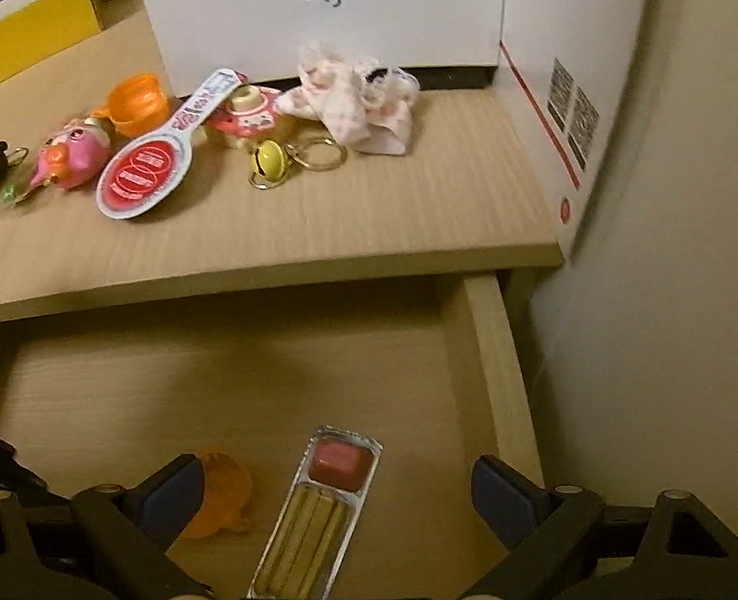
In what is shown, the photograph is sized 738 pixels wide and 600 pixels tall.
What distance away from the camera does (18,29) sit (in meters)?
0.404

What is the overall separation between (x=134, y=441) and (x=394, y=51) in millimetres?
293

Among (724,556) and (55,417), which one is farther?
(55,417)

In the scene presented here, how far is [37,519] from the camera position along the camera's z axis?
6.6 cm

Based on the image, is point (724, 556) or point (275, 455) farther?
point (275, 455)

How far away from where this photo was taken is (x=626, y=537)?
7.5 cm

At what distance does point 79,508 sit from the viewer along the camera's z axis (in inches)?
2.81

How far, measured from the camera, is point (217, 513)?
0.244 meters

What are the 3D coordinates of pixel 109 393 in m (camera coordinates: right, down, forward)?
(-0.170, 0.060, 0.293)

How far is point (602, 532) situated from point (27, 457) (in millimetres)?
334

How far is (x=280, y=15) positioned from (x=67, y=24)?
37.9 cm

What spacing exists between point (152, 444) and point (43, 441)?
84 mm

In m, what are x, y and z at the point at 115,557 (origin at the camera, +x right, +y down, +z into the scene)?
(-0.036, 0.037, 0.058)

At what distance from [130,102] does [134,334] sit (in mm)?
170

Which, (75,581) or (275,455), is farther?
(275,455)

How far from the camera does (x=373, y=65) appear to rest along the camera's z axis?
0.953 feet

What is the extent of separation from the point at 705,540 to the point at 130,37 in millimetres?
594

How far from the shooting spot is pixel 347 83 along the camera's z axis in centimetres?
27.2

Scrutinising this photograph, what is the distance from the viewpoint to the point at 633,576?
5.4 cm

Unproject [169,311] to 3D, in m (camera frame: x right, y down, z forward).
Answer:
(-0.139, 0.007, 0.329)

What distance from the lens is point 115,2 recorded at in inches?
21.87
